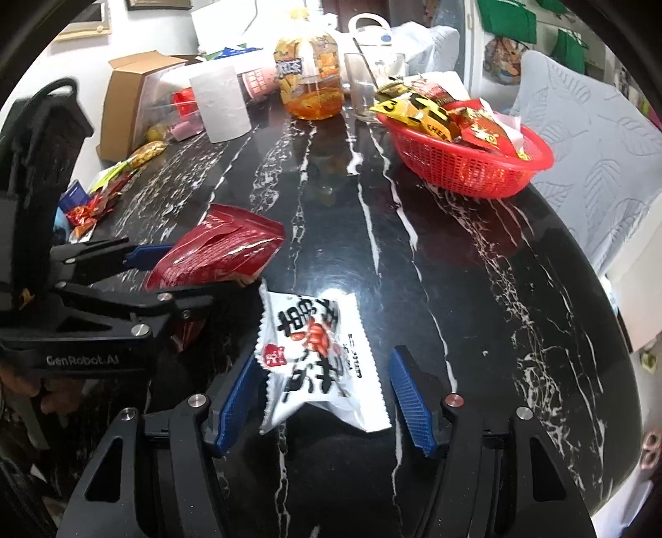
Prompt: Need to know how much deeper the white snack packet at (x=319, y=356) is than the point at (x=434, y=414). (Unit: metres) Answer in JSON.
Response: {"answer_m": 0.031}

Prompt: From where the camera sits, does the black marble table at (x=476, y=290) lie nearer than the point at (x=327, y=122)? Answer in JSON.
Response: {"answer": true}

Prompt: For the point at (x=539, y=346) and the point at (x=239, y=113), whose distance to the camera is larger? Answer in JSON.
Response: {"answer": "point at (x=239, y=113)"}

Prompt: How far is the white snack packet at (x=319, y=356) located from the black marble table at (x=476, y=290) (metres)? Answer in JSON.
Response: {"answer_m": 0.109}

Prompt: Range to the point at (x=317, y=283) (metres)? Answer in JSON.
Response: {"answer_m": 0.159}

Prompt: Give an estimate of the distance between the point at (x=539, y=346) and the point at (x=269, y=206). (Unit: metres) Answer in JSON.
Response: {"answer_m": 0.232}

